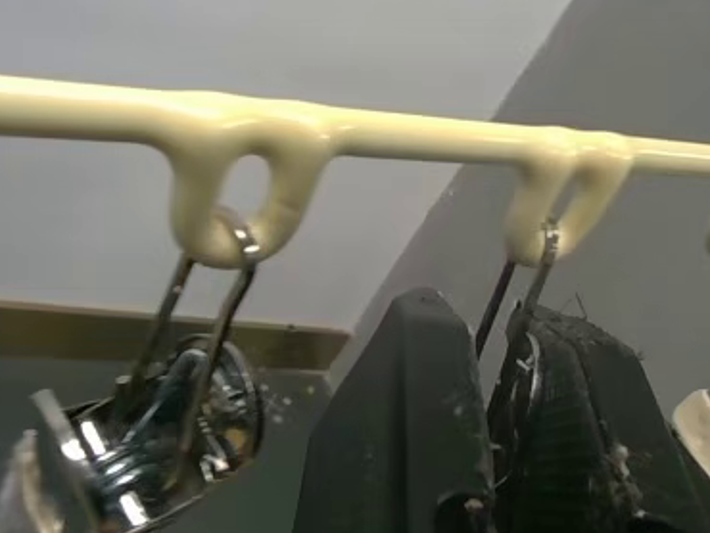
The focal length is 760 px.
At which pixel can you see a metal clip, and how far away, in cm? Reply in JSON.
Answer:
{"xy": [515, 340], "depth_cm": 9.1}

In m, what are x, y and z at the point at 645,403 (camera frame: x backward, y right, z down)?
(-0.074, 0.030, 0.014)

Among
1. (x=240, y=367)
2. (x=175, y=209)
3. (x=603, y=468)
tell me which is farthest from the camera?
(x=240, y=367)

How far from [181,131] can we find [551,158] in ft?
0.144

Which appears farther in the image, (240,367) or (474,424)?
(240,367)

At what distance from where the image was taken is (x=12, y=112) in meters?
0.071

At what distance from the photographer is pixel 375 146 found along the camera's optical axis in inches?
3.49

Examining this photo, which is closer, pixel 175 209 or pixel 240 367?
pixel 175 209

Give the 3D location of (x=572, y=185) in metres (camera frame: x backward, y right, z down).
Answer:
(-0.101, 0.030, -0.011)

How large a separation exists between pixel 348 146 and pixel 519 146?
0.069 feet

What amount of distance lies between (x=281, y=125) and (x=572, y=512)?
0.168ft

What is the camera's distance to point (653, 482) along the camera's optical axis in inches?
2.53

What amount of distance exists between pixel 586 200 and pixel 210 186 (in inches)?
1.92

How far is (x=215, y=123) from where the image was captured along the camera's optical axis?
0.083 meters

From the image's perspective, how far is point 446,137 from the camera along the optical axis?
8.9 cm

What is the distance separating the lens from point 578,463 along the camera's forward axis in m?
0.070

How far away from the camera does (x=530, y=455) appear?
79 millimetres

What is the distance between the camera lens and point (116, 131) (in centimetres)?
8.0
